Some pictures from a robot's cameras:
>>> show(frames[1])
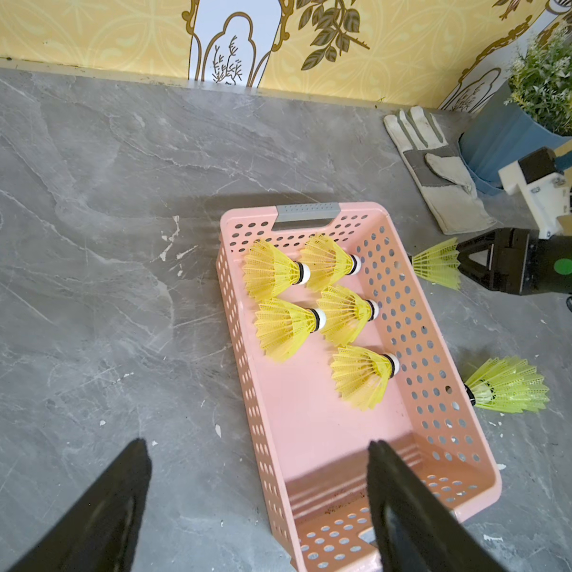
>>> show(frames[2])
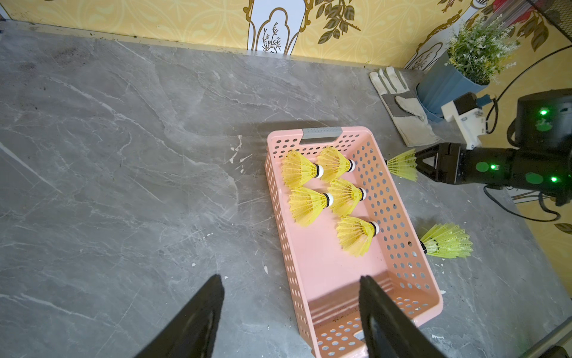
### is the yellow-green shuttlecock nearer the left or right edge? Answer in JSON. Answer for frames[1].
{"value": "right"}

